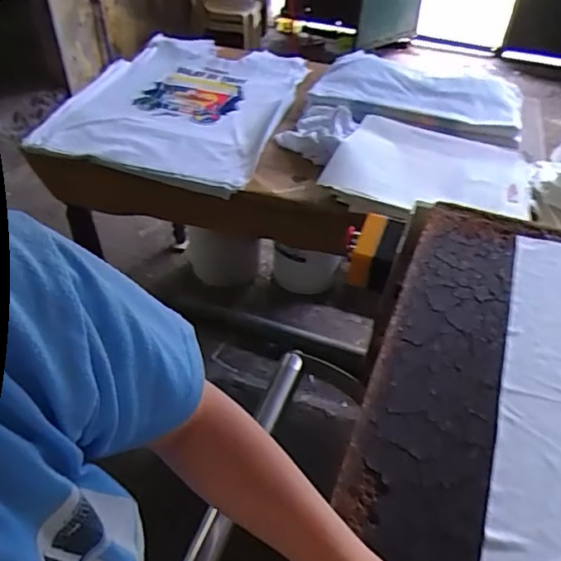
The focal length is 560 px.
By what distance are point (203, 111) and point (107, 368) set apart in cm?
139.5

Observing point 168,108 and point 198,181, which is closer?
point 198,181

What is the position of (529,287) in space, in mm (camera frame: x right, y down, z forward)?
(334, 9, 755)

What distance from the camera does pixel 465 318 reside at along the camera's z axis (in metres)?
0.715

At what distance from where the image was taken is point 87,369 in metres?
0.240

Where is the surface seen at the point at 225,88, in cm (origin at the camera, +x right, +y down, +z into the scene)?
(-16.0, -55.8, 163.0)

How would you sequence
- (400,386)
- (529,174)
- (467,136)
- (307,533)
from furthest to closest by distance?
(467,136) > (529,174) > (400,386) > (307,533)

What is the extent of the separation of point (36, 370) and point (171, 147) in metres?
1.233

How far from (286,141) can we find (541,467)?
103.7cm

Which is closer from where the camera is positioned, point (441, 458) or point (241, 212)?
point (441, 458)

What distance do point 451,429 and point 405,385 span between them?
6.9 cm

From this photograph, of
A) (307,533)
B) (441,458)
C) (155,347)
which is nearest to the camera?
(155,347)

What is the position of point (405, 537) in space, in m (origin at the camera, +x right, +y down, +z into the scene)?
(0.115, 0.235, 0.514)

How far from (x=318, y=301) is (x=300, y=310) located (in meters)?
0.077

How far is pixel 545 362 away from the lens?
0.664 metres

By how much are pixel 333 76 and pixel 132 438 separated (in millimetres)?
1534

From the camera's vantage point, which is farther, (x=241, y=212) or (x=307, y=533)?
(x=241, y=212)

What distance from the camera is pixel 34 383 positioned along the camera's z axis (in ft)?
0.711

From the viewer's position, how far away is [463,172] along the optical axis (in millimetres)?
1307

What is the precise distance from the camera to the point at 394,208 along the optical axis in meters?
1.169

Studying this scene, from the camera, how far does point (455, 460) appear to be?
0.571 m

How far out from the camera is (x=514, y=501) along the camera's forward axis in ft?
1.781

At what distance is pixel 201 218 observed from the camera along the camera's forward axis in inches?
53.99
